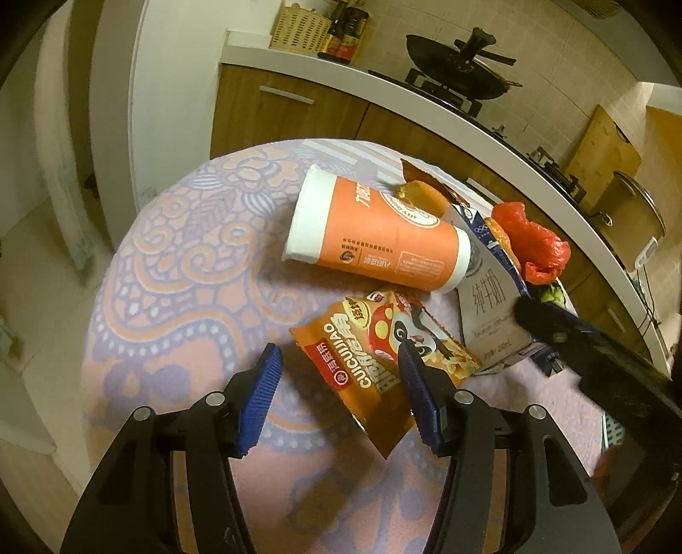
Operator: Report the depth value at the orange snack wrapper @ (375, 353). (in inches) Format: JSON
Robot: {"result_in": 5.0}
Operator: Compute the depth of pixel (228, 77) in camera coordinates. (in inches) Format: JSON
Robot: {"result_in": 17.4}
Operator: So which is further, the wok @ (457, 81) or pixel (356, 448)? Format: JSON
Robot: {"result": "wok @ (457, 81)"}
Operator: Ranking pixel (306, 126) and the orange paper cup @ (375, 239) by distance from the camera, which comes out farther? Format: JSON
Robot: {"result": "pixel (306, 126)"}
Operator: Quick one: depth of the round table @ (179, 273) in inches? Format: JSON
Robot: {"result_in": 5.3}
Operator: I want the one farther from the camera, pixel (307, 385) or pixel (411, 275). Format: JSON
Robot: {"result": "pixel (411, 275)"}
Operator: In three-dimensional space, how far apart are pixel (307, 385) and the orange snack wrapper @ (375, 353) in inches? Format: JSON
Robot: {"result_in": 1.5}
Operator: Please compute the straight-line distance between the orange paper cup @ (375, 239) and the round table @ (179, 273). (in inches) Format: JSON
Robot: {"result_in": 4.6}
